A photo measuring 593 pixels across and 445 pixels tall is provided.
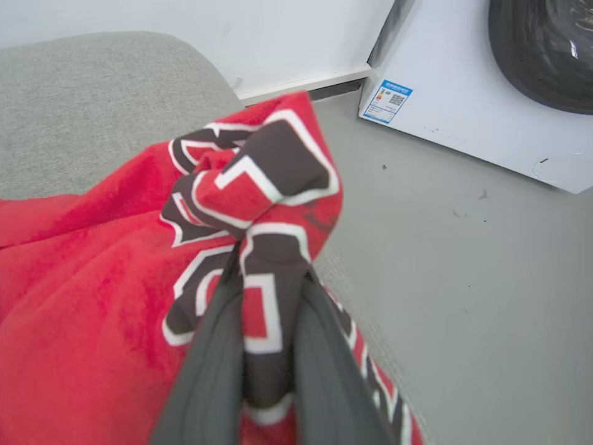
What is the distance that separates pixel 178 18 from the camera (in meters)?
0.458

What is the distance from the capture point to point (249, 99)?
0.675 m

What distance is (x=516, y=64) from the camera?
1.996 feet

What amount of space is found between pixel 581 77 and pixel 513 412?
24.39 inches

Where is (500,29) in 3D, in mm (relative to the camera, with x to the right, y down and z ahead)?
(375, -356, 576)

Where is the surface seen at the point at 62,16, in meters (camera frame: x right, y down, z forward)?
(-0.319, -0.283, 0.366)

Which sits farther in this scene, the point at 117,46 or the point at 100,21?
the point at 100,21

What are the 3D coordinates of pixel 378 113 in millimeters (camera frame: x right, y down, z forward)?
(213, -285, 808)

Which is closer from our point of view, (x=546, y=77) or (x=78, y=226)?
(x=78, y=226)

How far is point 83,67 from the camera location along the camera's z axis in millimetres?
241

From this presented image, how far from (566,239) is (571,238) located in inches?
0.66

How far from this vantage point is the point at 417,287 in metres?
0.675

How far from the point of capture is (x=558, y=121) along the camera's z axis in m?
0.731

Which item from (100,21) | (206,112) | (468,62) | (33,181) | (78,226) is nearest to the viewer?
(78,226)

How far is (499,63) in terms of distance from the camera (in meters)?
0.627

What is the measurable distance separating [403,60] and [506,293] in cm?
56.9

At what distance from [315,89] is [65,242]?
765mm

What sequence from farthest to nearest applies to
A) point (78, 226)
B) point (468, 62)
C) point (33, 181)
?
point (468, 62)
point (33, 181)
point (78, 226)

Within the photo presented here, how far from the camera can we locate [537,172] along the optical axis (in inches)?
34.27

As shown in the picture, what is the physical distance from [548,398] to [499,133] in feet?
1.927

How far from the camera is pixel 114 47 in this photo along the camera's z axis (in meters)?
0.268

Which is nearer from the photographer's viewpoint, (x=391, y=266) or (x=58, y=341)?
(x=58, y=341)

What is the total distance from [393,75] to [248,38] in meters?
0.354
